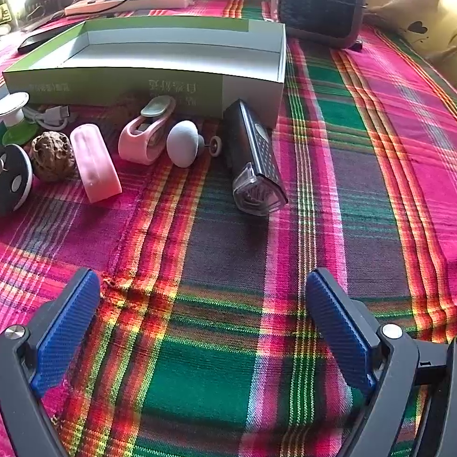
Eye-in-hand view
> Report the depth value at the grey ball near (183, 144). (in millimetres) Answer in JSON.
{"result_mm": 153}
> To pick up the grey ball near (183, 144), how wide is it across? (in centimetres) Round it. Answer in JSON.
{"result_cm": 2}
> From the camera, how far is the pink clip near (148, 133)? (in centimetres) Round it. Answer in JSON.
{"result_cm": 16}
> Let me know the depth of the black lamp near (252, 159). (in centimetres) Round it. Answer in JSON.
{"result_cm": 13}
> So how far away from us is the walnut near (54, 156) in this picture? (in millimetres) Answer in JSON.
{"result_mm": 146}
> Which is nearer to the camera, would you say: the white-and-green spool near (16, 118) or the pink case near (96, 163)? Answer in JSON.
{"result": "pink case"}
